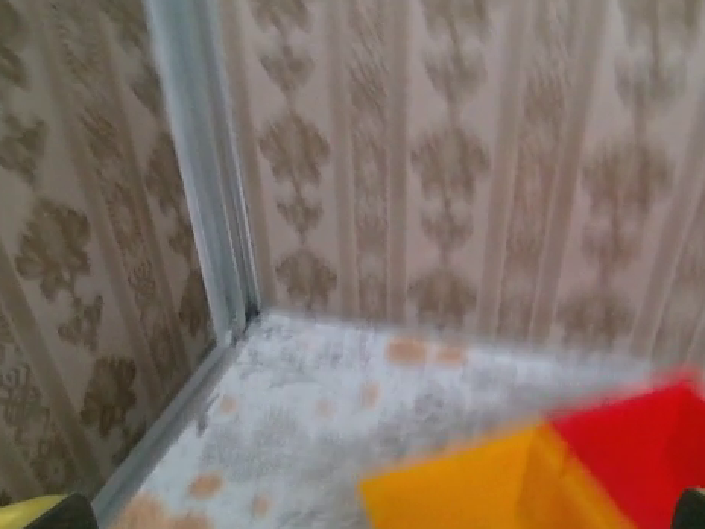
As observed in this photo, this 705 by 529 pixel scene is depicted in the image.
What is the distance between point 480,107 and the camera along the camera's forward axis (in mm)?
472

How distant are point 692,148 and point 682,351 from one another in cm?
19.3

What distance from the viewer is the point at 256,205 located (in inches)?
23.32

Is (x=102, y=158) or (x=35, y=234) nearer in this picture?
(x=35, y=234)

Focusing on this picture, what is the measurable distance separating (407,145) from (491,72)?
0.297ft

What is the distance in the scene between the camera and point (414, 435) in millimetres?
445

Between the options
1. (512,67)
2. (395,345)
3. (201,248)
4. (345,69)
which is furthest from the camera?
(201,248)

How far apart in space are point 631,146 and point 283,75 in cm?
28.6

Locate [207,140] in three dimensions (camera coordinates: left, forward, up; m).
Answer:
(0.129, 0.538, 0.110)

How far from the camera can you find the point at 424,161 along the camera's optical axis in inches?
20.09

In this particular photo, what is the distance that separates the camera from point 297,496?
15.84 inches

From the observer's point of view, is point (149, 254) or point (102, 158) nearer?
point (102, 158)

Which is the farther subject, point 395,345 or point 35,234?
point 395,345

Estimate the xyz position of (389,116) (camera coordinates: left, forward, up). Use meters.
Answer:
(-0.031, 0.500, 0.122)

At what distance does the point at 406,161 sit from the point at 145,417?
0.326 m

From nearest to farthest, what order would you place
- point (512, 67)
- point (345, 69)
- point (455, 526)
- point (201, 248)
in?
point (455, 526) < point (512, 67) < point (345, 69) < point (201, 248)

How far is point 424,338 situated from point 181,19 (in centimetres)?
33.7

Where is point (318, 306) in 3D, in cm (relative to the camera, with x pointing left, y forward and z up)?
(3.5, 61.4, -4.4)

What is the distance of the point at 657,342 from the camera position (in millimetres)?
525

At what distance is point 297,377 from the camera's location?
50.5 centimetres

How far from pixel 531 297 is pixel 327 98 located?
0.836 feet

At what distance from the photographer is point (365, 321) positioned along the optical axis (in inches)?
22.90

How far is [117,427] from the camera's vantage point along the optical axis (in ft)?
1.654
